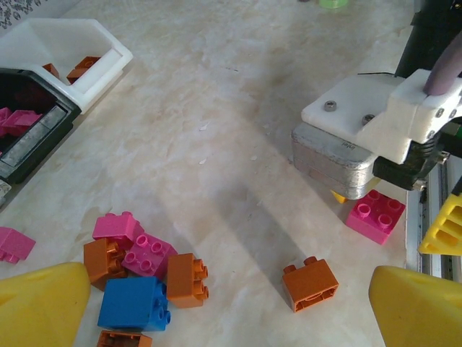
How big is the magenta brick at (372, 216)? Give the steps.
True size ≈ 3.4 cm
Edge pixels: (363, 234), (385, 196)
Size in pixels = √((385 - 363)² + (234 - 196)²) = 44 px
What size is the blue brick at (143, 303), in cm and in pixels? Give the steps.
True size ≈ 4.6 cm
Edge pixels: (102, 303), (167, 303)
Size in pixels = 167 - 102 = 65 px
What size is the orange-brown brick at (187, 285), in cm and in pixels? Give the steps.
True size ≈ 4.0 cm
Edge pixels: (187, 254), (187, 307)
Size in pixels = 307 - 254 = 53 px
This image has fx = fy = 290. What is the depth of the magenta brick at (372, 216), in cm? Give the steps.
Distance = focal length × true size / size in pixels = 290 × 3.4 / 44 = 22.4 cm
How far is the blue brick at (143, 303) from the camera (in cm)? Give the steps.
Distance = focal length × true size / size in pixels = 290 × 4.6 / 65 = 20.5 cm
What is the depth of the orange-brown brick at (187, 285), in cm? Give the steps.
Distance = focal length × true size / size in pixels = 290 × 4.0 / 53 = 21.9 cm
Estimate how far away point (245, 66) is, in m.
0.40
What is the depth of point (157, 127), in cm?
35.3
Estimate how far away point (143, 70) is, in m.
0.44
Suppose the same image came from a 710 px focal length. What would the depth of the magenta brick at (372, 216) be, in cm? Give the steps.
Distance = focal length × true size / size in pixels = 710 × 3.4 / 44 = 54.9 cm
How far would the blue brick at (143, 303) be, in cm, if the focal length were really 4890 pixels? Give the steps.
Distance = focal length × true size / size in pixels = 4890 × 4.6 / 65 = 346.1 cm
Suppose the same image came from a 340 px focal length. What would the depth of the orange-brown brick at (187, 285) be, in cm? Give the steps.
Distance = focal length × true size / size in pixels = 340 × 4.0 / 53 = 25.7 cm
